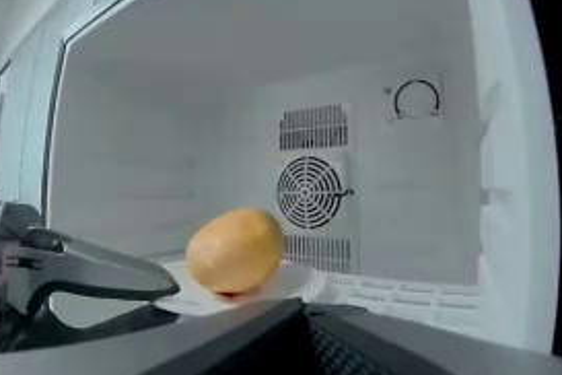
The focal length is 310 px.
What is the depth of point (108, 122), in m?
0.303
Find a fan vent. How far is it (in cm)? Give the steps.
Pixel: (313, 188)
Endpoints: (284, 168), (334, 217)
Apparent size = √((334 − 284)² + (217 − 168)²) = 70 px
Real size ≈ 7.9 cm
Depth = focal length × real size / apparent size = 310 × 7.9 / 70 = 35.0 cm
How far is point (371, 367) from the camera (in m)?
0.066
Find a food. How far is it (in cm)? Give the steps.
Pixel: (233, 250)
Endpoints: (186, 253), (283, 253)
Apparent size = 283 − 186 = 97 px
Real size ≈ 6.9 cm
Depth = focal length × real size / apparent size = 310 × 6.9 / 97 = 22.1 cm
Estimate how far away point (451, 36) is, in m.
0.240
